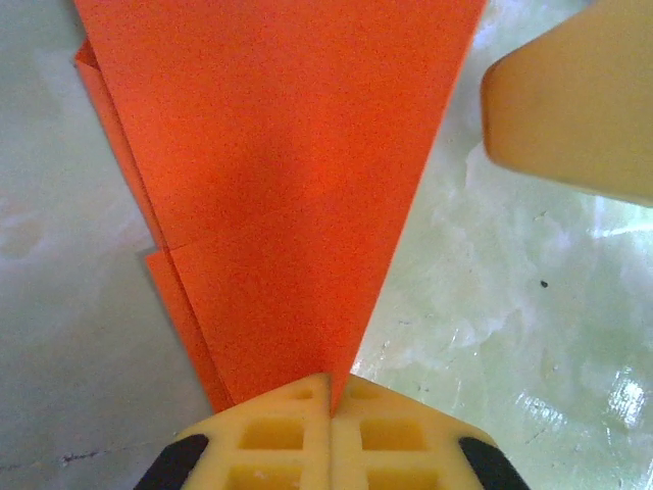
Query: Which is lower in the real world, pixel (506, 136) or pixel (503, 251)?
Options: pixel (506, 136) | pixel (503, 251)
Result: pixel (503, 251)
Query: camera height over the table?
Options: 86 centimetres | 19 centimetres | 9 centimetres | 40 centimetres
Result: 9 centimetres
